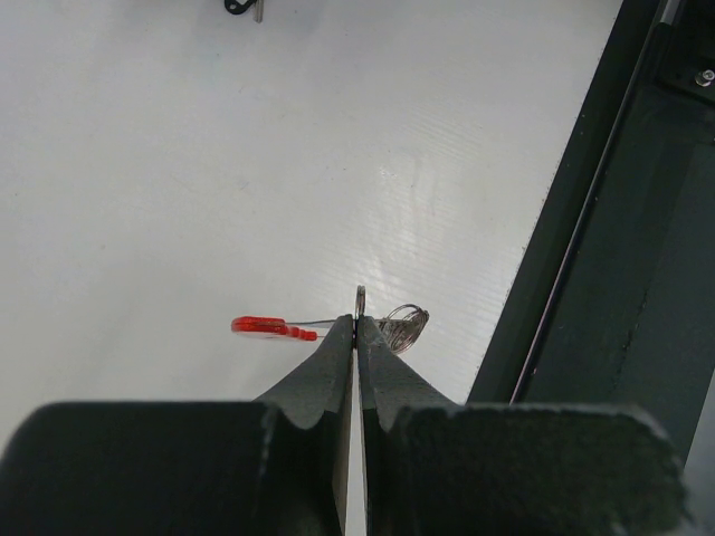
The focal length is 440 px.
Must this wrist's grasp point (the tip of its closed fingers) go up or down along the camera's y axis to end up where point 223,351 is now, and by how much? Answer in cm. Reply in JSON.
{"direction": "down", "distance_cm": 4.0}

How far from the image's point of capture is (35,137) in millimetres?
350

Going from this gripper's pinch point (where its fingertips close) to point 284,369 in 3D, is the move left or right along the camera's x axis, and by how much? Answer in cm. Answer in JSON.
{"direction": "left", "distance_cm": 5.5}

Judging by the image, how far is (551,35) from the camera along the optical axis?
1.247 feet

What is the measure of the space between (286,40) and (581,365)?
35.7 centimetres

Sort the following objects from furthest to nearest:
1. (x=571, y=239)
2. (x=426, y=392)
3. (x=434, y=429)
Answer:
(x=571, y=239), (x=426, y=392), (x=434, y=429)

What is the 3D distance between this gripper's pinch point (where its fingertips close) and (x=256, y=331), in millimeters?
197

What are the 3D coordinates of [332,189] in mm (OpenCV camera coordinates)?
(-22, -68, 351)

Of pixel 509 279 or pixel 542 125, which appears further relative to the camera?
pixel 542 125

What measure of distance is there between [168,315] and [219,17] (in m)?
0.26

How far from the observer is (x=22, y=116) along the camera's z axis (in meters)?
0.35

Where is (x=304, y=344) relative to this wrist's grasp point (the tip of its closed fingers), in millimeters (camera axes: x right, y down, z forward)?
(-40, 35, 180)

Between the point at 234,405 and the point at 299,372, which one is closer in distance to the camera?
the point at 234,405

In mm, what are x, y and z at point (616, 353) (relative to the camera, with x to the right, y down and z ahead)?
(195, 60, 332)

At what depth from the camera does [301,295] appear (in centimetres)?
33.6

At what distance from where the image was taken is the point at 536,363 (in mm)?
332

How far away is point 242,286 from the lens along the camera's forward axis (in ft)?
1.10

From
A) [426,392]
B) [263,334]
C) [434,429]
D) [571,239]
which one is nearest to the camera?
[434,429]

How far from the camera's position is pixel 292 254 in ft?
1.12

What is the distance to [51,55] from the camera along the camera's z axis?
363 mm

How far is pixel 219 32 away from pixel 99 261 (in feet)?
0.71

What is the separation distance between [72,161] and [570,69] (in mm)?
423

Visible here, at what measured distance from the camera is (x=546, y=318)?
0.34 metres

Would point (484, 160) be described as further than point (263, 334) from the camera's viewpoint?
Yes

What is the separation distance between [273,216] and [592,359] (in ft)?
0.88

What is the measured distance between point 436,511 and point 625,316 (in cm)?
36.7

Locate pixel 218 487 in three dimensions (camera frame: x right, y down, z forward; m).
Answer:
(-0.010, 0.015, 0.030)
